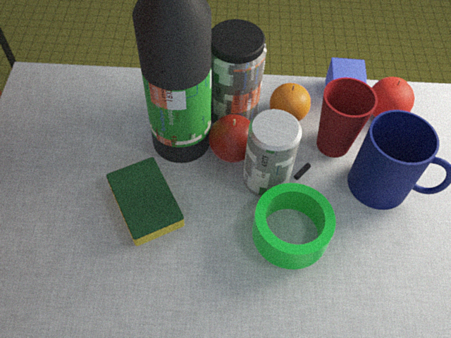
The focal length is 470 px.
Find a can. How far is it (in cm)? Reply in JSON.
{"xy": [270, 150], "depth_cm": 56.1}
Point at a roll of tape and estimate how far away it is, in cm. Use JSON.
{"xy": [301, 203], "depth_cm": 63.3}
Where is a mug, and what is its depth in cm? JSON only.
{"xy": [391, 175], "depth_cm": 58.6}
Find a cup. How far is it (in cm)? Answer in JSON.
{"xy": [340, 124], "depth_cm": 62.8}
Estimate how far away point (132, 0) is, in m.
2.343
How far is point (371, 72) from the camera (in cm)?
211.1
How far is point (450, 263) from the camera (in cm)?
61.4
